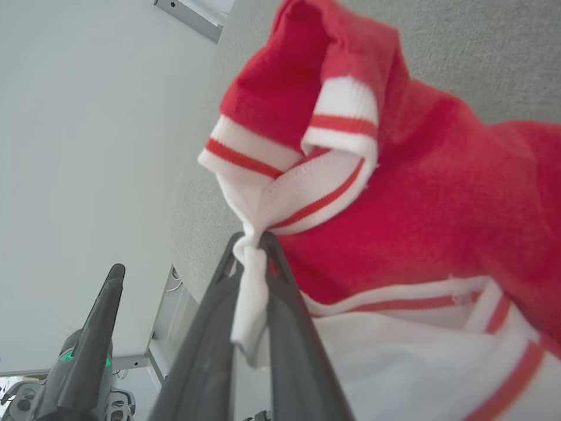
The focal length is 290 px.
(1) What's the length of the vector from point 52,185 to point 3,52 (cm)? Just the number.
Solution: 25.3
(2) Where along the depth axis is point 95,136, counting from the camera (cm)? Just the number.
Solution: 57.1
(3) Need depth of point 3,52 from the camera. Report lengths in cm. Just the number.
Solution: 45.7
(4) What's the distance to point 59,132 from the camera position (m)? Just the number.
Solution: 0.538
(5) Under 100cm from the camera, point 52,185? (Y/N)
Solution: Y
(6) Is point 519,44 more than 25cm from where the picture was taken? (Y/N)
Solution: N
